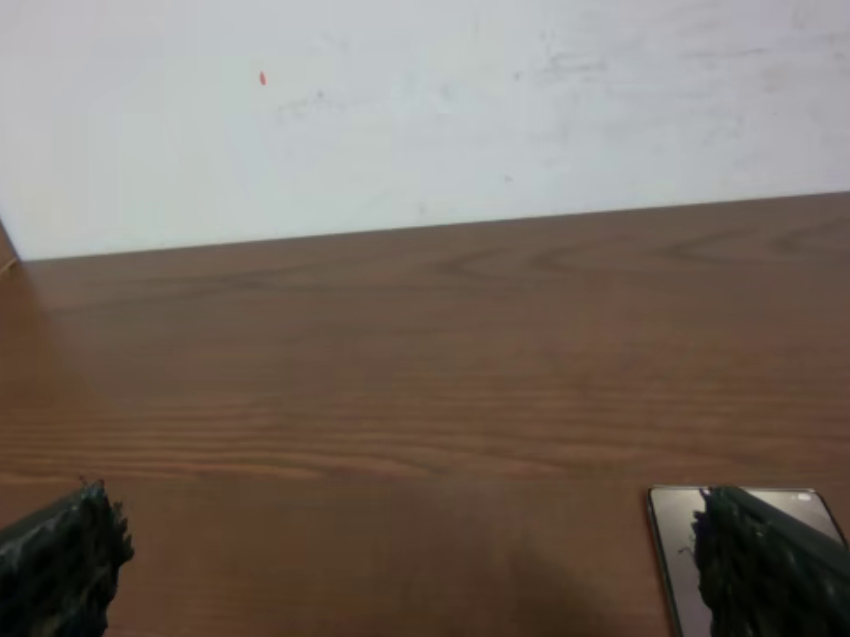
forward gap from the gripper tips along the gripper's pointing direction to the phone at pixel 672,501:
14.1 centimetres
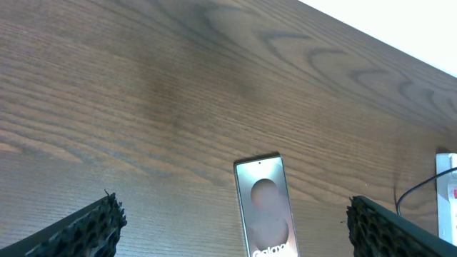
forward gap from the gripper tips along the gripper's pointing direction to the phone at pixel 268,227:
16.7 centimetres
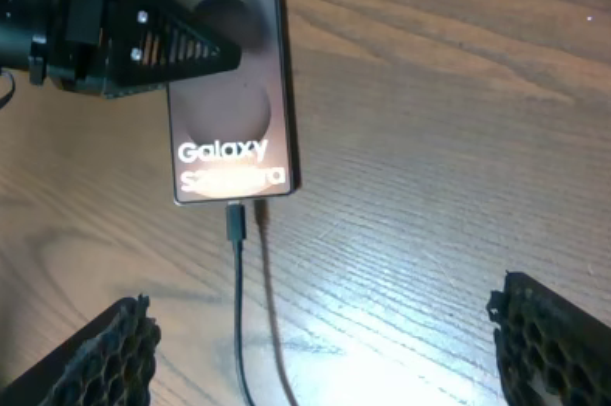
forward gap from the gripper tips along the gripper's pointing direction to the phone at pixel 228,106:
23.7 centimetres
